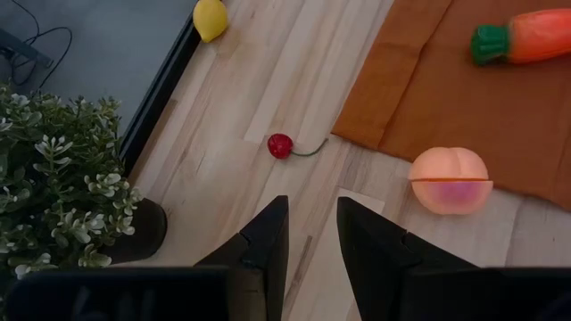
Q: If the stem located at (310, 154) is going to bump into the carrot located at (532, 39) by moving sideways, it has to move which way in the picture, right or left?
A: Right
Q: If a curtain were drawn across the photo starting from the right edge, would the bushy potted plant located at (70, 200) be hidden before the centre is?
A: No
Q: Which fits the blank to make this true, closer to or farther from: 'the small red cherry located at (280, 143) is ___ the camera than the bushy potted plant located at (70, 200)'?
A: Farther from
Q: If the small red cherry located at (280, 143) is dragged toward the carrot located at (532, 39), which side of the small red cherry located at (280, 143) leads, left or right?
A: Right
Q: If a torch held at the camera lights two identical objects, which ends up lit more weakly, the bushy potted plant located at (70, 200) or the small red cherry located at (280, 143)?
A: The small red cherry
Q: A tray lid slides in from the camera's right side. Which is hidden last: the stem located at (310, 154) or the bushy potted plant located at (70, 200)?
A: The bushy potted plant
